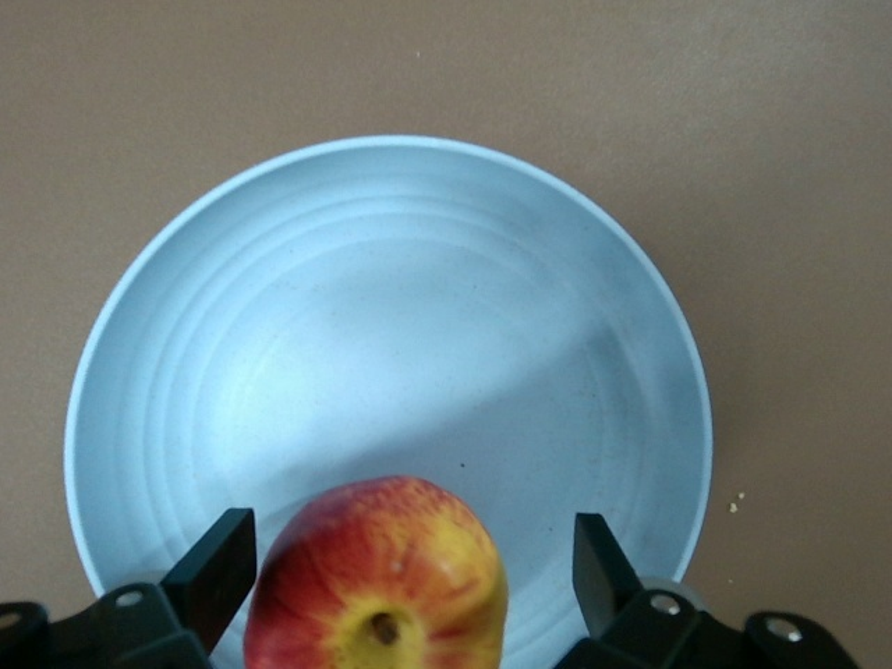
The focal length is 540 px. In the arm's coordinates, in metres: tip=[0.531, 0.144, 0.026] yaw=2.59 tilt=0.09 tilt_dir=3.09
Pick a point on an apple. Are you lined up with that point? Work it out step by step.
Apple: at (377, 574)
Spot straight below the gripper: (416, 544)
Gap right in the image ≈ -0.010 m
Gap up in the image ≈ 0.005 m (measured in the arm's xy plane; from this camera angle, the point appears below the landing spot)
Image right, in the arm's axes = (cos(yaw), sin(yaw)) = (cos(2.59), sin(2.59)) = (-0.852, 0.524)
Image up, in the arm's axes = (-sin(yaw), cos(yaw)) = (-0.524, -0.852)
Move = gap right × image right + gap up × image up = -0.010 × (-0.852, 0.524) + 0.005 × (-0.524, -0.852) = (0.006, -0.010) m
Target = tip + move = (0.531, 0.144) + (0.006, -0.010) = (0.537, 0.134) m
Distance to move = √(0.006² + (-0.010)²) = 0.012 m
Lined up (within 0.02 m)? 0.012 < 0.02, so yes
